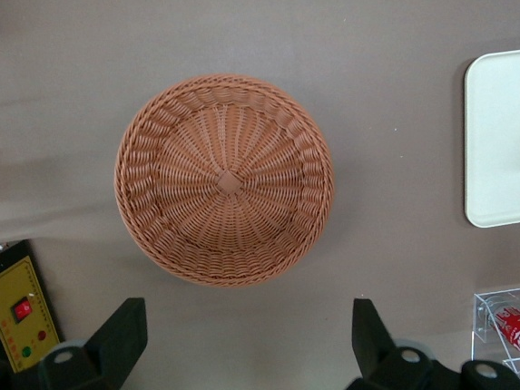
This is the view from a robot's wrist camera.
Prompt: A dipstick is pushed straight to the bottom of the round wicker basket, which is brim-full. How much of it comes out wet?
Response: 46 millimeters

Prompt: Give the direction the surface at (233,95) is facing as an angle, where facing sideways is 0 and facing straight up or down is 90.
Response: 30 deg

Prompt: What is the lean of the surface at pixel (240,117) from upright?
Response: 89 deg

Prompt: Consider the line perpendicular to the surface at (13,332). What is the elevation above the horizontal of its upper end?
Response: 0 deg

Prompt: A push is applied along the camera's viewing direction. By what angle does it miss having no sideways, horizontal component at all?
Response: 14 deg

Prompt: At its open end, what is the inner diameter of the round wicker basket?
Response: 273 millimeters

